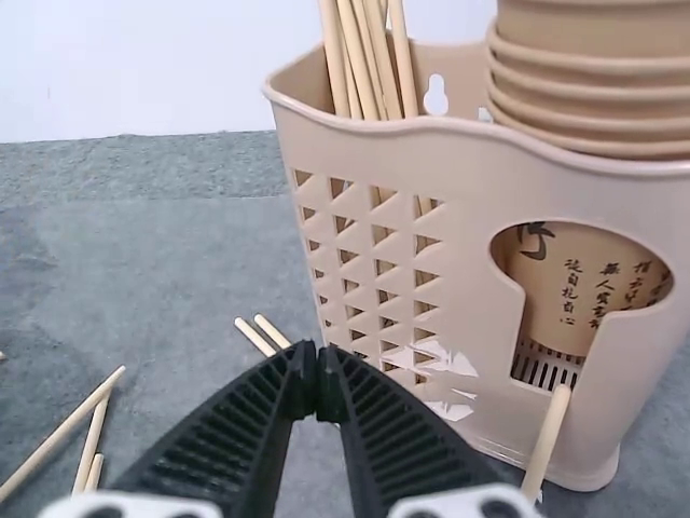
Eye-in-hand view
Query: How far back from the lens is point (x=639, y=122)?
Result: 10.4 cm.
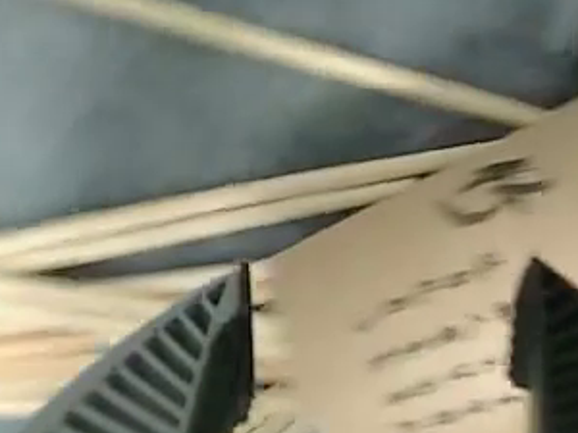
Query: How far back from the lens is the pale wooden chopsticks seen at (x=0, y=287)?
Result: 24.3 cm.
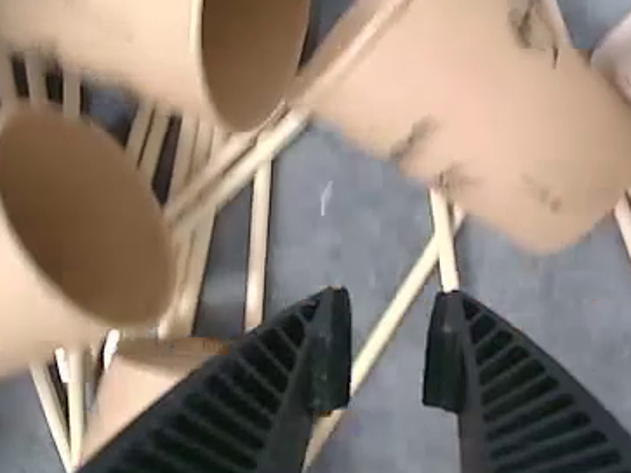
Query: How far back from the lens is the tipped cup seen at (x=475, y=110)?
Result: 19.7 cm.
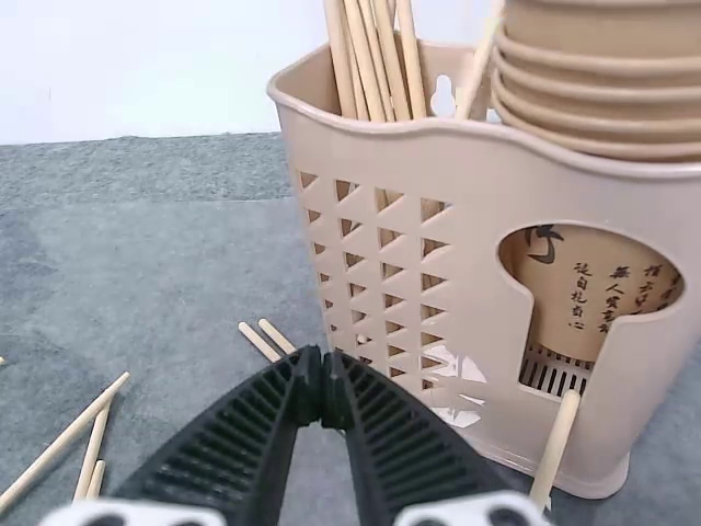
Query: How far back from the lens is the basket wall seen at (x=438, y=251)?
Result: 15.5 cm.
